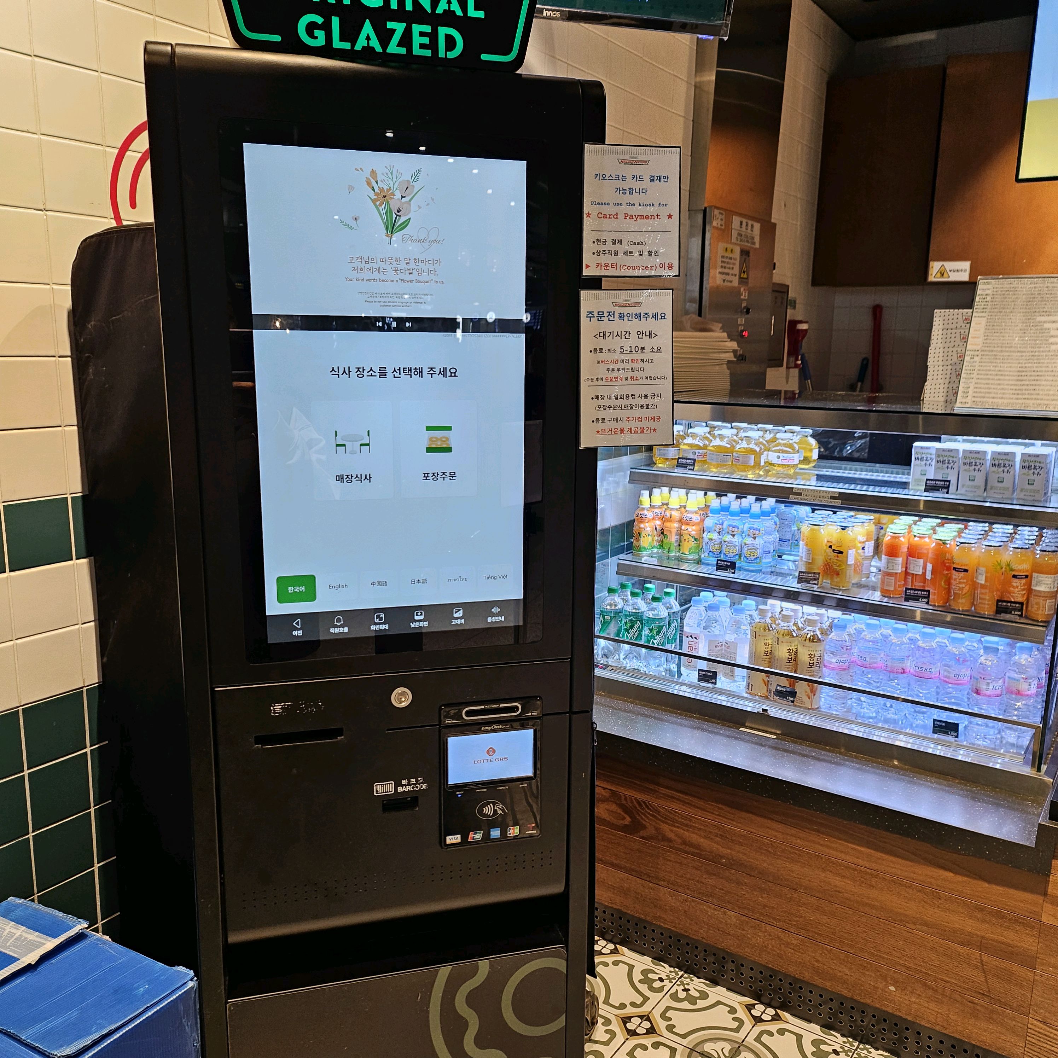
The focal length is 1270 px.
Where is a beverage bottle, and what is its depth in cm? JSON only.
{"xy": [760, 652], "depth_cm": 295.9}
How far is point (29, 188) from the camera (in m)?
2.334
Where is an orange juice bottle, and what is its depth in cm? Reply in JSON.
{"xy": [988, 576], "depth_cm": 266.0}
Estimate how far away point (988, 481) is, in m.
2.647
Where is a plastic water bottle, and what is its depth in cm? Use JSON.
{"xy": [837, 668], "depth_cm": 288.2}
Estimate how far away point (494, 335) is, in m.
1.857
